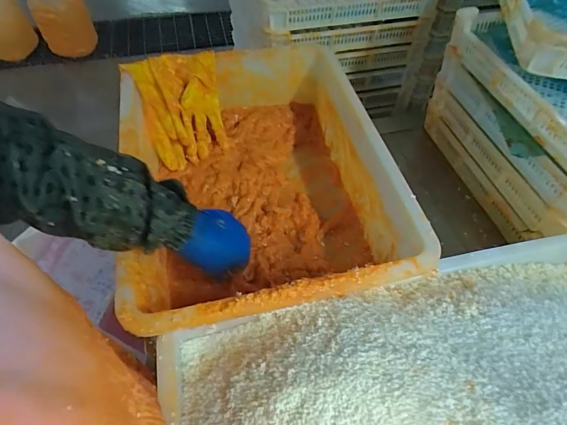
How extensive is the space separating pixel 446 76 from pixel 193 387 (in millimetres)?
742

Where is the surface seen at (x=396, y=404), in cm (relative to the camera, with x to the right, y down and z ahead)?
(10.4, 17.5, 34.5)

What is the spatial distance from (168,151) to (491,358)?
59.0 cm

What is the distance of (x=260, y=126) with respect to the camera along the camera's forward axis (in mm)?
804

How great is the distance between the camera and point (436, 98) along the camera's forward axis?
2.745ft

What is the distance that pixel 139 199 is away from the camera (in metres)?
0.425

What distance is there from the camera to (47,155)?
384 millimetres

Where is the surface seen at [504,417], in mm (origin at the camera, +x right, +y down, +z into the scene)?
(188, 175, 320)

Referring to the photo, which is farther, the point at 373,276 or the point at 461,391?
the point at 373,276

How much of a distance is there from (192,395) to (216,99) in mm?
542

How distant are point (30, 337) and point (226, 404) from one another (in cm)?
21.5

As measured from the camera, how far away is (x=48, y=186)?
38.2 centimetres

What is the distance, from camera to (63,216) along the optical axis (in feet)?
1.310

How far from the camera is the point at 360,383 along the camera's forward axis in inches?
14.06

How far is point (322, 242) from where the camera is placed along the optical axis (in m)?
0.654

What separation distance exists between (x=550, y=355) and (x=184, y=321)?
1.227 feet

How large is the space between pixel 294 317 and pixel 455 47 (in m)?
0.629

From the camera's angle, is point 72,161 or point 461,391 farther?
point 72,161

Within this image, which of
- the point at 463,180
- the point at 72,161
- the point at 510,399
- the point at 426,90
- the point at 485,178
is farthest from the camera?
the point at 426,90

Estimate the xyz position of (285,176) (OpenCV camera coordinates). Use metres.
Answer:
(0.004, -0.070, 0.747)

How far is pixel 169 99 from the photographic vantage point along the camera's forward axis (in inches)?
28.36

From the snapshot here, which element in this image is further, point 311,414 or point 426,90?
point 426,90

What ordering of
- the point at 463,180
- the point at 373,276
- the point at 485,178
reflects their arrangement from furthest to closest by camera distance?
the point at 463,180 > the point at 485,178 > the point at 373,276
